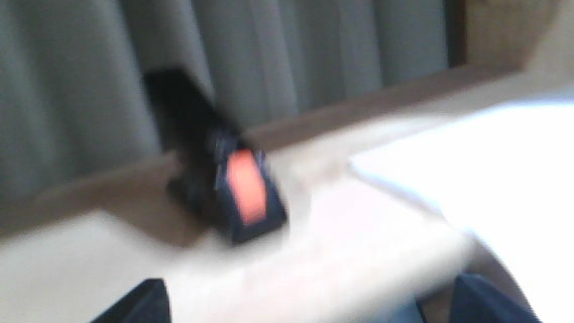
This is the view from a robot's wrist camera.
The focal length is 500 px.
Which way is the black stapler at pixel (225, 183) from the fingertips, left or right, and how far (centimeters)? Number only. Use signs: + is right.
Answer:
-4.6
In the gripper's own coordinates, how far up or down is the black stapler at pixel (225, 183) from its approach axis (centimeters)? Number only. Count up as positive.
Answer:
-3.3
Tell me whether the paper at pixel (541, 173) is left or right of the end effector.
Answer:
right
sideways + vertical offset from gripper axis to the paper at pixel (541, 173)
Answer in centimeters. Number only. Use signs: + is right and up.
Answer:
(15.8, -4.3)
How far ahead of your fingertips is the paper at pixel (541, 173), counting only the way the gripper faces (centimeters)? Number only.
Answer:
21.0
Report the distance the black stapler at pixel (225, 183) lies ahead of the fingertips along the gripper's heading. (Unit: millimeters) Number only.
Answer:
170
